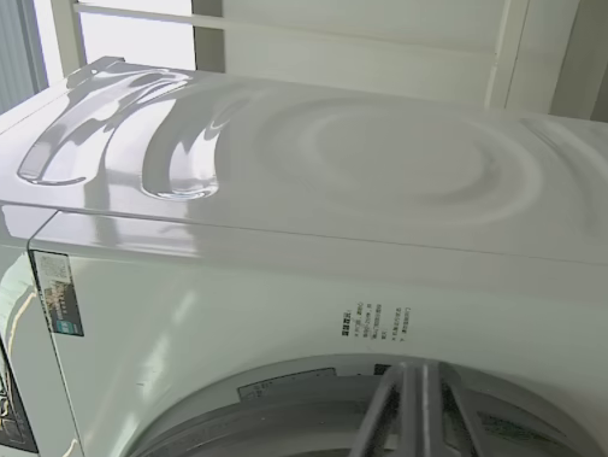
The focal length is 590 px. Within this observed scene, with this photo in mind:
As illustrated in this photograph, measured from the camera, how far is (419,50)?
133.8cm

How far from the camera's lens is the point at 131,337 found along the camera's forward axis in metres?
0.45

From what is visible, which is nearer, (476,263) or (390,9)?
(476,263)

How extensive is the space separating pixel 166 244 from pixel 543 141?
45.8 centimetres

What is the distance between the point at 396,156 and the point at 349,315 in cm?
24.0

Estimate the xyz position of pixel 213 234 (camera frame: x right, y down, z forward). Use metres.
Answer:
(-0.064, 0.006, 0.448)

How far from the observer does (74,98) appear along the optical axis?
2.275 feet

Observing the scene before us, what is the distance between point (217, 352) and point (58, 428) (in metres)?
0.16

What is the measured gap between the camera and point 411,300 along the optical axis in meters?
0.40

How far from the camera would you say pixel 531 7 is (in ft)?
4.13

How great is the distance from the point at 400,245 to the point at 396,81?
98.6cm

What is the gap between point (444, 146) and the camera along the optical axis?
640mm

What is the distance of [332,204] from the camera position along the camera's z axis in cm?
49.8

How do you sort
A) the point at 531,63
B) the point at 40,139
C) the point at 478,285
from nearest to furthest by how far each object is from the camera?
the point at 478,285 → the point at 40,139 → the point at 531,63

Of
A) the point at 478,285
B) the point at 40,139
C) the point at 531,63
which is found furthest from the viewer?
the point at 531,63

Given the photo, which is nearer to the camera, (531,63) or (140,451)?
(140,451)

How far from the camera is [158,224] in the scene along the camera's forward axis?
457mm

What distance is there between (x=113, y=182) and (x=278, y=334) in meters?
0.19

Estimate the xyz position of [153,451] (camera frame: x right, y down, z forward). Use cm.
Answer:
(-11.3, 16.5, 44.2)

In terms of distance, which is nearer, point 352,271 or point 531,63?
point 352,271

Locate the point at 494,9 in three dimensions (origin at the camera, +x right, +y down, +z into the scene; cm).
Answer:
(39.5, -45.4, 127.4)

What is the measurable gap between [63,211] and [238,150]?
7.00 inches

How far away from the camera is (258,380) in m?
0.44
